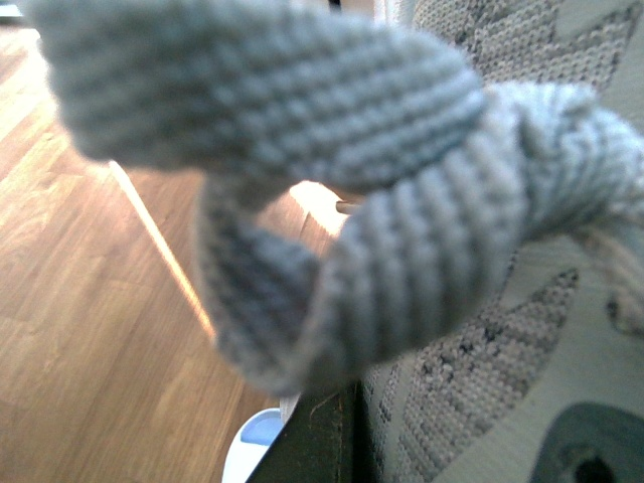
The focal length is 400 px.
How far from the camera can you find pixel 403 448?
70mm

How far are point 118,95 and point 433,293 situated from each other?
1.89 inches

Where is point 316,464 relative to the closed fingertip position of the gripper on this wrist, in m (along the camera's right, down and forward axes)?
(-0.010, 0.011, -0.043)

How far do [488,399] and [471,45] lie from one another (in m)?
0.07

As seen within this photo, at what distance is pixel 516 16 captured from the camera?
0.232ft

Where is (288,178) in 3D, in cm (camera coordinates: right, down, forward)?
(-0.5, -1.0, 5.6)

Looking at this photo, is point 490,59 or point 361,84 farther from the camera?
point 490,59

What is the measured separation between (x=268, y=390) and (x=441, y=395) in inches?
1.19

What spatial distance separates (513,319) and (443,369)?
0.049ft

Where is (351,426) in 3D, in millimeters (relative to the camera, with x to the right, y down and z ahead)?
(5, 30, 67)

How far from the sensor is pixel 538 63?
0.07 meters

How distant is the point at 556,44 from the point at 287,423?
0.08 meters

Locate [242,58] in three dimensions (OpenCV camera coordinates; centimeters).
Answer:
(-1.0, -2.4, 5.0)

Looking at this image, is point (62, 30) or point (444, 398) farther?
point (444, 398)

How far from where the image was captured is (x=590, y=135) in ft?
0.18

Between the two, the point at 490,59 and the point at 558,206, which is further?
the point at 490,59

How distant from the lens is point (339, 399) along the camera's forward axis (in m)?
0.07

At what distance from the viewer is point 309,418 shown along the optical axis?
0.07m

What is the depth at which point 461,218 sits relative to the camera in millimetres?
53

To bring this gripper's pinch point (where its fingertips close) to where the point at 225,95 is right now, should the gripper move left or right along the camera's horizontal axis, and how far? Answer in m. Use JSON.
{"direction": "left", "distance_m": 0.021}

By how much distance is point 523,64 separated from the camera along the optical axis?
7.0 cm

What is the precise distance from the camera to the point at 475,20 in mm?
78

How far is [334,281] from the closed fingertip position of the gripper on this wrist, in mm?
49
